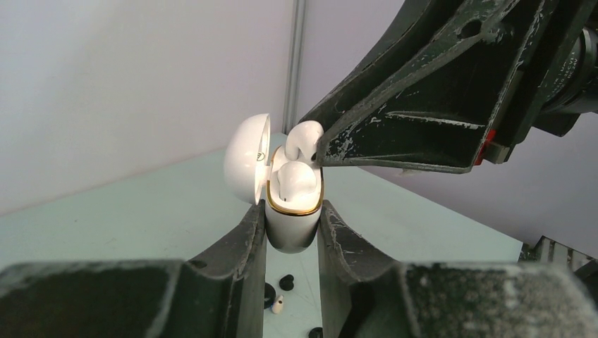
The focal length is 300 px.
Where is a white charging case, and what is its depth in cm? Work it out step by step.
Position in the image: (291, 215)
Edge pixels: (237, 129), (315, 232)
Size in the image = √((315 - 237)² + (232 - 129)²) = 129 px
Real size ≈ 5.2 cm
Depth = focal length × real size / size in the image = 300 × 5.2 / 129 = 12.1 cm
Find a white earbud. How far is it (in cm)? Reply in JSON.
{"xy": [306, 133], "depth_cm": 13.3}
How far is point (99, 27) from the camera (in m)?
0.520
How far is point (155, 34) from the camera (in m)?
0.594
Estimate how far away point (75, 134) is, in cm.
55.6
